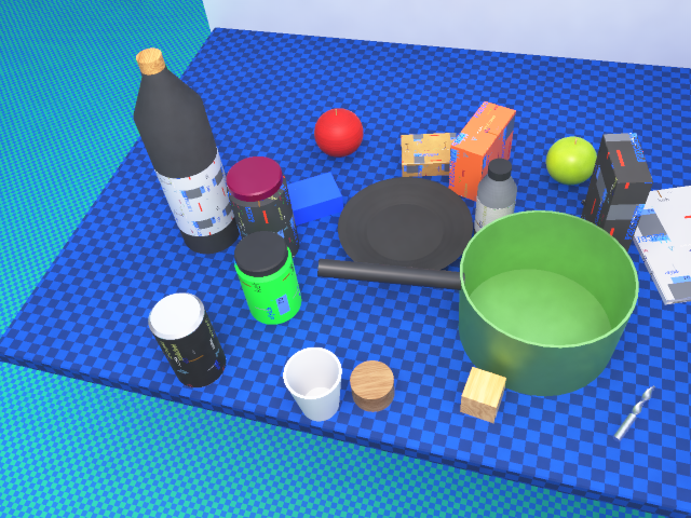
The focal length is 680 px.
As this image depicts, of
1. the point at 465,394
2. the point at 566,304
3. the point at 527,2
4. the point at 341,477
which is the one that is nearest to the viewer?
the point at 465,394

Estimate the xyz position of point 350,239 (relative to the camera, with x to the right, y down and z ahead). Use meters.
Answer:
(0.007, -0.029, 0.981)

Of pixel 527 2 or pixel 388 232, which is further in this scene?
pixel 527 2

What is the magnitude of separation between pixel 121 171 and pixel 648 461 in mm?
889

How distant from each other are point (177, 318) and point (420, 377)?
0.30 m

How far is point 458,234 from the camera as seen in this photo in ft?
3.18

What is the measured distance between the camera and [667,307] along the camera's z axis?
88.0 cm

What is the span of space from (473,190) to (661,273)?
0.28 meters

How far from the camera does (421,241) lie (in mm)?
980

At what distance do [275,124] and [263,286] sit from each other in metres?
0.43

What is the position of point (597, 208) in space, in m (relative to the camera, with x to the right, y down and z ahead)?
(0.316, -0.063, 0.854)

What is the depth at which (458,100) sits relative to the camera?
1.18 meters

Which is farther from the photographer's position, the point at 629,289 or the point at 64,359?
the point at 64,359

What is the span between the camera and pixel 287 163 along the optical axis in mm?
1115

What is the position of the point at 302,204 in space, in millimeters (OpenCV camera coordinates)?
(-63, -81, 1008)

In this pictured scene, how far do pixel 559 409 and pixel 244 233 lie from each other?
0.46 meters

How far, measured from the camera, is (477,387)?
2.577 ft

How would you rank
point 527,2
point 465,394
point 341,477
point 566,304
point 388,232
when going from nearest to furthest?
point 465,394, point 566,304, point 388,232, point 527,2, point 341,477

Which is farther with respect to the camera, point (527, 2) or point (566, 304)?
point (527, 2)

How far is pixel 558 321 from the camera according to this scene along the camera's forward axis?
0.88 metres

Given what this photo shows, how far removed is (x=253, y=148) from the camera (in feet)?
3.76

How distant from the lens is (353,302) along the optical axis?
927 mm

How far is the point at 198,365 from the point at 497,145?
0.52 m
